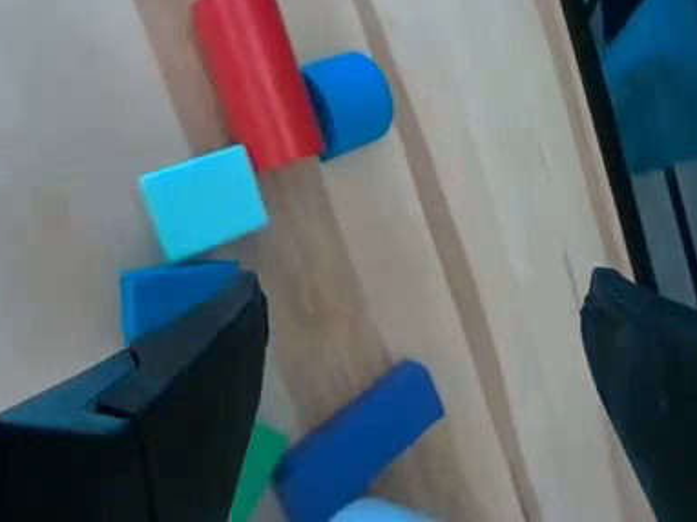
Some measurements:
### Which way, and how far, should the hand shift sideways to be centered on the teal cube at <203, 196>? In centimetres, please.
6.3 cm left

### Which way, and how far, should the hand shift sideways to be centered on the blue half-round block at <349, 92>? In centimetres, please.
1.8 cm left

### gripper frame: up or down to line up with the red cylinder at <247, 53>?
up

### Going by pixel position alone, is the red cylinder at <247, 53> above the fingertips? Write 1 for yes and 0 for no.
1

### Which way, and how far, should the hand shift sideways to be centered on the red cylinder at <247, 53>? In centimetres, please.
5.0 cm left

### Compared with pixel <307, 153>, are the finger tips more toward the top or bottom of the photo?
bottom

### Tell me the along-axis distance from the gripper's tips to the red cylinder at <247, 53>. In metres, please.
0.101 m

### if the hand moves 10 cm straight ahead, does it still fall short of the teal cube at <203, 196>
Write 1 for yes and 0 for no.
0

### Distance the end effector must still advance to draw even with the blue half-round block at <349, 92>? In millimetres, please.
128 mm

